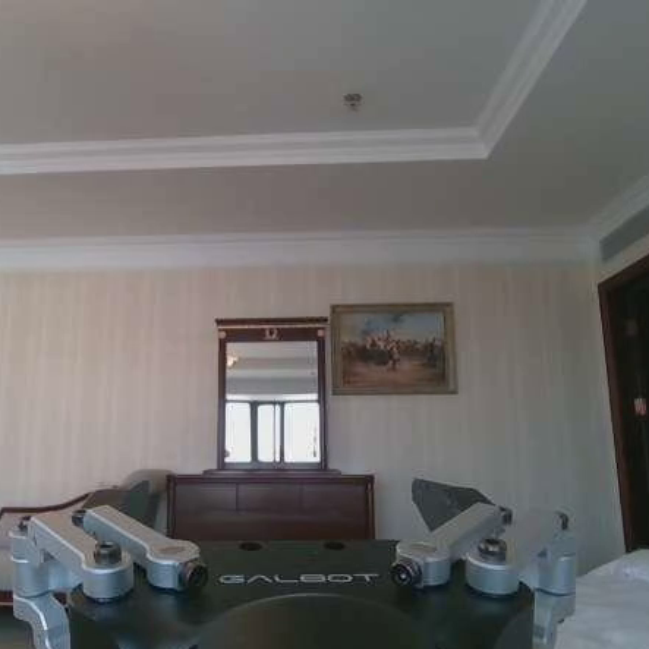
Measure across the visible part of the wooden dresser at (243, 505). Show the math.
Actual size ≈ 114.9 cm
Edges: (169, 505), (372, 505)
Size in pixels = 372 − 169 = 203 px
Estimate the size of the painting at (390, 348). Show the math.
Actual size ≈ 79.4 cm
Edges: (333, 348), (453, 348)
Size in pixels = 453 − 333 = 120 px
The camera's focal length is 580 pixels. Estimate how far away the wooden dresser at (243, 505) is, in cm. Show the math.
Depth = focal length × actual size / size in pixels = 580 × 114.9 / 203 = 328.3 cm
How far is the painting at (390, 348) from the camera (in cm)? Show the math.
Depth = focal length × actual size / size in pixels = 580 × 79.4 / 120 = 383.8 cm
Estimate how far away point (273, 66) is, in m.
2.513
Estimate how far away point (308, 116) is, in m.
2.864
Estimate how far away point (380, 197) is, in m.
3.457
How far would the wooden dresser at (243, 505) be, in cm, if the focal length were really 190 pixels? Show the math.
Depth = focal length × actual size / size in pixels = 190 × 114.9 / 203 = 107.5 cm
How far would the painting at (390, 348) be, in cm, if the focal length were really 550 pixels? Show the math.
Depth = focal length × actual size / size in pixels = 550 × 79.4 / 120 = 363.9 cm
